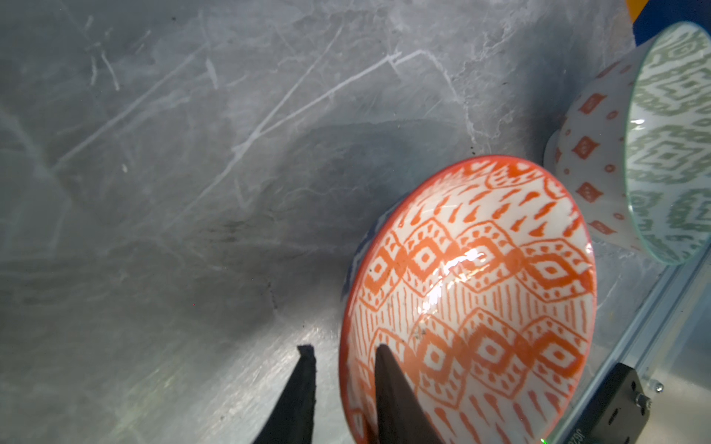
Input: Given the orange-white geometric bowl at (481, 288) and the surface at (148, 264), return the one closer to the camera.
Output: The surface at (148, 264).
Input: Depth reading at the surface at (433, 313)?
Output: 129 mm.
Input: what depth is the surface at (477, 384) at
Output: 115 mm.
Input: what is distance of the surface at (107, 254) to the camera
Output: 96 mm.
